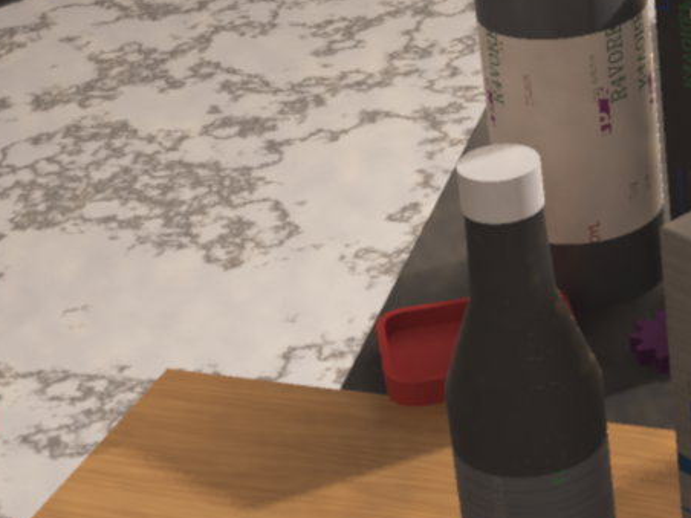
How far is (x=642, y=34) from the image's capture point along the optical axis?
1.074 meters

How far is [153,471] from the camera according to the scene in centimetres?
104.4

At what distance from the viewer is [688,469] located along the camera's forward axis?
802 mm

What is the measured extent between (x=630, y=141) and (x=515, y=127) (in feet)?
0.193

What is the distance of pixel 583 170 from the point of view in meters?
1.085

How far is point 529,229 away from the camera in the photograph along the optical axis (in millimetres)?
765

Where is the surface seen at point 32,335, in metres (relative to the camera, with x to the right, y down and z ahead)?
(-0.387, 0.094, 2.638)

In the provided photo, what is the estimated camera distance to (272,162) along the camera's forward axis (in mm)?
2985

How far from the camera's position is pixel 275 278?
2682 millimetres

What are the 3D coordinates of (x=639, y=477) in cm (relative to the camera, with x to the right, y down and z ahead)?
(13.5, 10.1, 98.4)

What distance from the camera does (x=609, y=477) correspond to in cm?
81.7

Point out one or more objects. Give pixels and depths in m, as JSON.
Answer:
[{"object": "bottle", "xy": [525, 399], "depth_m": 0.781}]
